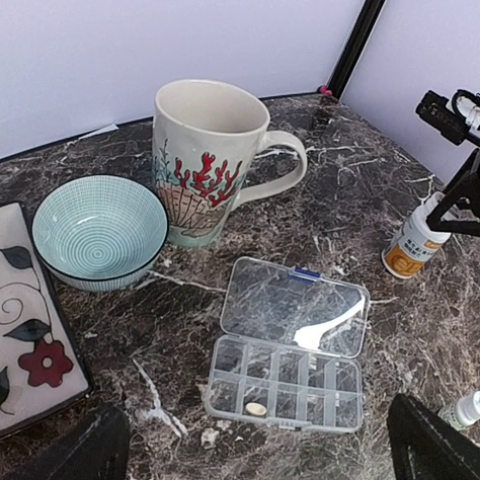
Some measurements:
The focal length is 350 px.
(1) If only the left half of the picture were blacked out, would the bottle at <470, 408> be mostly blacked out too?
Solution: no
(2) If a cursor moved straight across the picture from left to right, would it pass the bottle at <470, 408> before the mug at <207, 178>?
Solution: no
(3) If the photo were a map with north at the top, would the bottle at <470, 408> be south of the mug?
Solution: yes
